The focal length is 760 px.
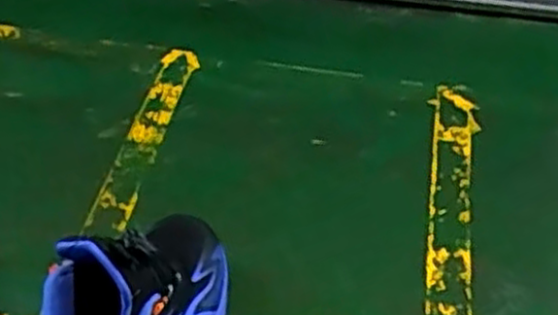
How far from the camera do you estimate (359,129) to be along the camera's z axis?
83.2 centimetres

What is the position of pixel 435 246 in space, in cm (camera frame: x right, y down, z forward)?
(13.4, 7.9, 69.9)

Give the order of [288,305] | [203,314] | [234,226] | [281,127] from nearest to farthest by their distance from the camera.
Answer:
[203,314]
[288,305]
[234,226]
[281,127]

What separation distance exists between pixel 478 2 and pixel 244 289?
1.796 ft

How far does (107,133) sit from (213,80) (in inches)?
6.10

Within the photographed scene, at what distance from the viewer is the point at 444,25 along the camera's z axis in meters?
1.018

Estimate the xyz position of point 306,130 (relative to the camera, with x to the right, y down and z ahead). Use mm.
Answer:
(26, -27, 820)

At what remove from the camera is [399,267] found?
0.672 metres

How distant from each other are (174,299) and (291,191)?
238 mm

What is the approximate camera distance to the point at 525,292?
67.8 centimetres

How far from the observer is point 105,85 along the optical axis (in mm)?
839

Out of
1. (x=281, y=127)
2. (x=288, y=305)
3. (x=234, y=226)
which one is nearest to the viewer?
(x=288, y=305)

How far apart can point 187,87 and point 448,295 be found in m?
0.371

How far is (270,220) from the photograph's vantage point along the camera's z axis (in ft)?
2.344

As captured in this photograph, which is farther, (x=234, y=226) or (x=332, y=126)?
(x=332, y=126)

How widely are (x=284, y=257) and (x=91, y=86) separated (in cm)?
30.6

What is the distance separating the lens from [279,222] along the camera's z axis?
2.339ft

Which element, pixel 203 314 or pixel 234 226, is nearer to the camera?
pixel 203 314

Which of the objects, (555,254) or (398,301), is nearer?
(398,301)

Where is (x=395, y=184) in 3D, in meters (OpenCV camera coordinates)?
(0.107, 0.027, 0.755)

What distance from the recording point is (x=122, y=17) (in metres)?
1.032

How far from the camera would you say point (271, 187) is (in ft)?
2.438

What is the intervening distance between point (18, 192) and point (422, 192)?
39.1 centimetres
